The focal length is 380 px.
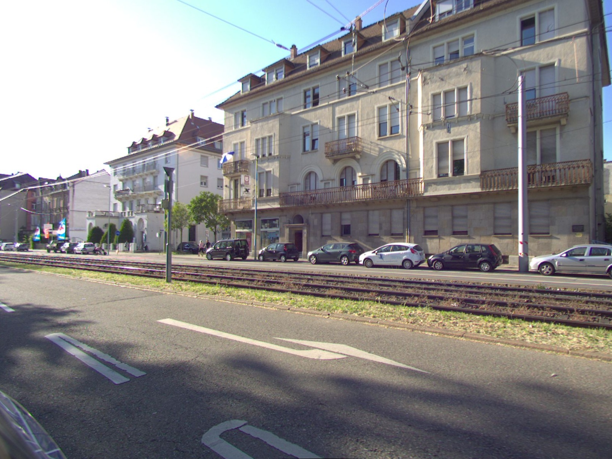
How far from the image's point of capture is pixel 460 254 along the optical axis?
19832mm

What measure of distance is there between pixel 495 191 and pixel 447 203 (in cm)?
301

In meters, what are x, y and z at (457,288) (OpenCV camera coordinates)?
(4.69, 1.76, 11.58)

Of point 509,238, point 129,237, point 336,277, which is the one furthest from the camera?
point 129,237

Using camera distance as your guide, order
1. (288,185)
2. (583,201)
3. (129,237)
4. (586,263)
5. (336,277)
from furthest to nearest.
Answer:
(129,237), (288,185), (583,201), (586,263), (336,277)

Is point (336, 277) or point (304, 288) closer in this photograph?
point (304, 288)

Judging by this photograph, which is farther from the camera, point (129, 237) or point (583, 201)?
point (129, 237)

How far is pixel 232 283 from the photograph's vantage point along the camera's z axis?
39.9 feet

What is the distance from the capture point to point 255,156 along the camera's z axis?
32600mm

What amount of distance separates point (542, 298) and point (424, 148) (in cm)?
1774

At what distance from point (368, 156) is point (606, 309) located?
2236 cm

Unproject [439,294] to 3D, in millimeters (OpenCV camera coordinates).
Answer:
(3456, 1631, 9730)

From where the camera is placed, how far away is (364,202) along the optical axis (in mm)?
28602

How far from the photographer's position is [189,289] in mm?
10151

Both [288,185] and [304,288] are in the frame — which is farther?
[288,185]

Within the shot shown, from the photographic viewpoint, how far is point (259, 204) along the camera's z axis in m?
35.9

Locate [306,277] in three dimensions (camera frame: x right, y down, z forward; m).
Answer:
(0.05, 1.71, 14.12)

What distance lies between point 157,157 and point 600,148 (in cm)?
5789

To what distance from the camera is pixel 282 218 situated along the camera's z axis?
114 ft

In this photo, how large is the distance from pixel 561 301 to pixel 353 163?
73.9 ft

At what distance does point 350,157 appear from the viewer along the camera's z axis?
29966mm

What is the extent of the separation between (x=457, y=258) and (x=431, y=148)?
831 centimetres

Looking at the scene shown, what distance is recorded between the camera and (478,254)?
63.0 feet
